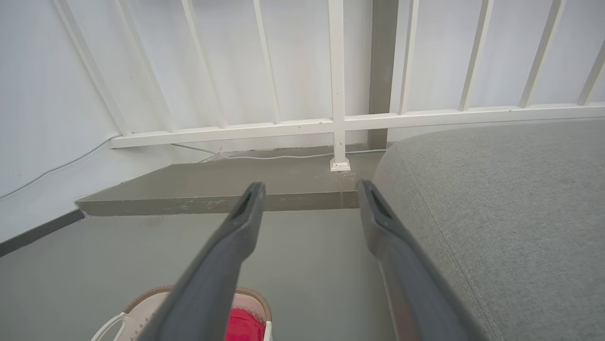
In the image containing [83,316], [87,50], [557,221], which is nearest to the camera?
[557,221]

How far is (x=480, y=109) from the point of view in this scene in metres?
0.72

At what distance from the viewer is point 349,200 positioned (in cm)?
75.7

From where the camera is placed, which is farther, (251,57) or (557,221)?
(251,57)

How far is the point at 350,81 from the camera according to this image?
952 mm

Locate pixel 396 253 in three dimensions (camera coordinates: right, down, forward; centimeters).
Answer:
(2.9, 2.6, 7.0)

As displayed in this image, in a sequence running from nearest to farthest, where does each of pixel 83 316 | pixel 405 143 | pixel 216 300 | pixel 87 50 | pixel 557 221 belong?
pixel 216 300 < pixel 557 221 < pixel 405 143 < pixel 83 316 < pixel 87 50

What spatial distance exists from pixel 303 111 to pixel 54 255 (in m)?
1.04

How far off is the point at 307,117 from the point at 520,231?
2.862 feet

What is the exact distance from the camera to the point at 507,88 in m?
0.78

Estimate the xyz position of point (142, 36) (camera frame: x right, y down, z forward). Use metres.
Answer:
(-0.623, -0.518, 0.879)

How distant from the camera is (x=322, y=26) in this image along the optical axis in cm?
84.4

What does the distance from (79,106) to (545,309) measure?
117.8 cm

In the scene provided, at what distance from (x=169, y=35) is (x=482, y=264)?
3.721ft

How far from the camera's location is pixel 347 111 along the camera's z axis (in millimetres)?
1016

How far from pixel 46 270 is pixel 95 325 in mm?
350

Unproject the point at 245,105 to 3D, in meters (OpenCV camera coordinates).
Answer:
(-0.246, -0.281, 1.017)

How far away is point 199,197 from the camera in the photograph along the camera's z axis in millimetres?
804

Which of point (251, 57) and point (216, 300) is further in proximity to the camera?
point (251, 57)

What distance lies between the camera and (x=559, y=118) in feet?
2.25

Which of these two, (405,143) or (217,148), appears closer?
(405,143)

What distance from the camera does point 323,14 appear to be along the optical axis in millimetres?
817

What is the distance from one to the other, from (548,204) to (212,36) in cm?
104.3
